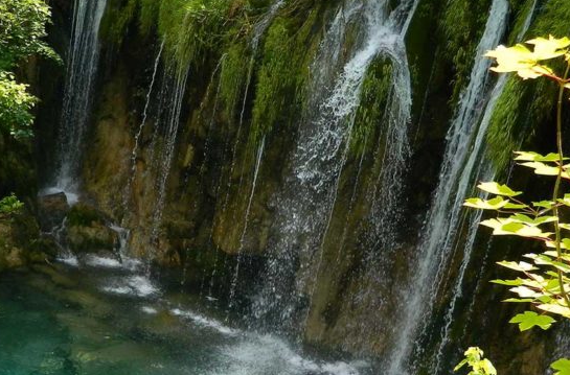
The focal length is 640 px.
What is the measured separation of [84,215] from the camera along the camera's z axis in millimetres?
11507

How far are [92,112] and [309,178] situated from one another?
5.02 metres

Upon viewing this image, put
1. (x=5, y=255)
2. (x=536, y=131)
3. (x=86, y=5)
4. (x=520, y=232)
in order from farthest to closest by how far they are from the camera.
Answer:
(x=86, y=5) > (x=5, y=255) > (x=536, y=131) > (x=520, y=232)

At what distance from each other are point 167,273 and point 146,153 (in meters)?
2.30

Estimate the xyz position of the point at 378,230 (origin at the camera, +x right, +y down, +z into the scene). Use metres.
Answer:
(1.25, 0.63, 9.30)

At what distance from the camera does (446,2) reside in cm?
911

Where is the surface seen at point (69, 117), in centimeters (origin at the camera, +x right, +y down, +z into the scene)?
(-432, -141, 1252)

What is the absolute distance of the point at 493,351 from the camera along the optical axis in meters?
8.20

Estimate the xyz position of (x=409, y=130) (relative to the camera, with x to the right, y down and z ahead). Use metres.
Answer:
(1.59, -0.73, 9.12)

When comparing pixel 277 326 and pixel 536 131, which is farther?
pixel 277 326

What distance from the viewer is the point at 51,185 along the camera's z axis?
490 inches

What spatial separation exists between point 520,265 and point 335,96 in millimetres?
7882

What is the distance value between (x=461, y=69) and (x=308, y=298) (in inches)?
147

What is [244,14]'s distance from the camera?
10.5 meters

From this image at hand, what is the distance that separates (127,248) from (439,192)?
18.6ft

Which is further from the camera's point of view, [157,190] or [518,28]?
[157,190]

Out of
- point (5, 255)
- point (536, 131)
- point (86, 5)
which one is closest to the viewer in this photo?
point (536, 131)

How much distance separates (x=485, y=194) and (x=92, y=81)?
26.4 ft

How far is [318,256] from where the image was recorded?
32.0 ft

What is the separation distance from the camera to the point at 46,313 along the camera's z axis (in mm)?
8750

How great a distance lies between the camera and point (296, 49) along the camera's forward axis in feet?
32.5

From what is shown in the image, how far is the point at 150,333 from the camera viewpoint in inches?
350

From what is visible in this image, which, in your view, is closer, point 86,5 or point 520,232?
point 520,232
